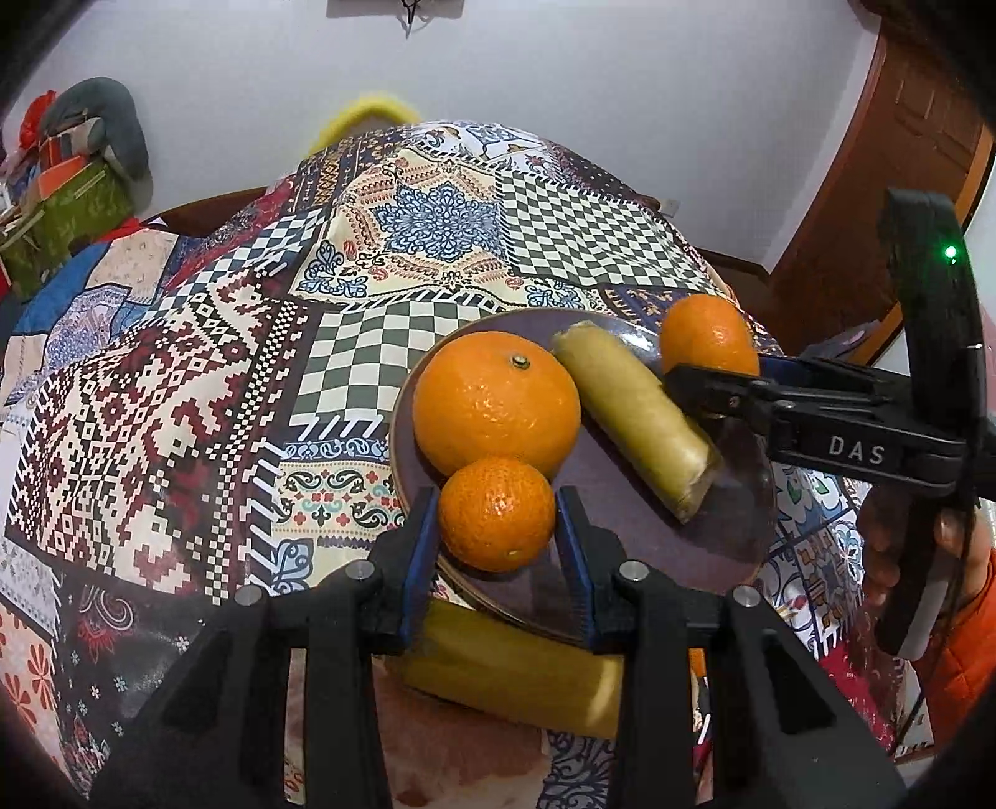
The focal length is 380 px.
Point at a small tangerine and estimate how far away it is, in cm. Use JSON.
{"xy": [496, 513], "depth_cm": 9.8}
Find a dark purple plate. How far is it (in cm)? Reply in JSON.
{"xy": [722, 535], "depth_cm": 14.9}
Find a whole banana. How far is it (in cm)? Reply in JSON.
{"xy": [510, 671], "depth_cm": 9.2}
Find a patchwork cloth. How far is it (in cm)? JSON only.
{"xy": [187, 404], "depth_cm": 13.3}
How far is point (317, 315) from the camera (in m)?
0.217
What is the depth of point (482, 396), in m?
0.129
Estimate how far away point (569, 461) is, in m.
0.174
